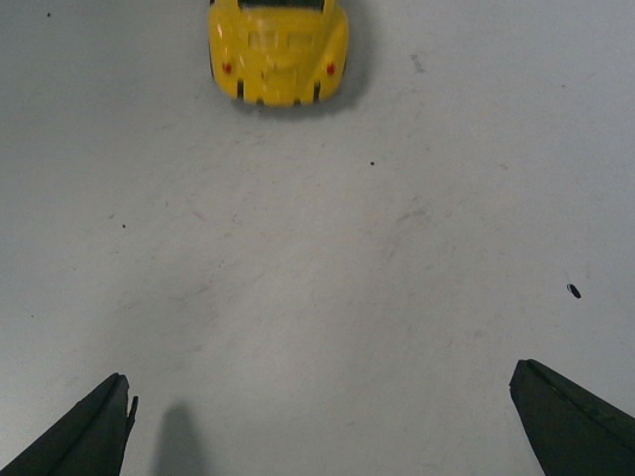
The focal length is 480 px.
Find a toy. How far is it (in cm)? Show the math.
Location: (277, 29)
Edges: (209, 42), (347, 42)
Size in pixels = 347 − 209 = 138 px
Physical size ≈ 4.3 cm
Depth = focal length × physical size ÷ size in pixels = 480 × 4.3 ÷ 138 = 15.0 cm
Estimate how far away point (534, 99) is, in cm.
16.9
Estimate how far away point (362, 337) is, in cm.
12.8
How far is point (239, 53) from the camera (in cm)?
14.3
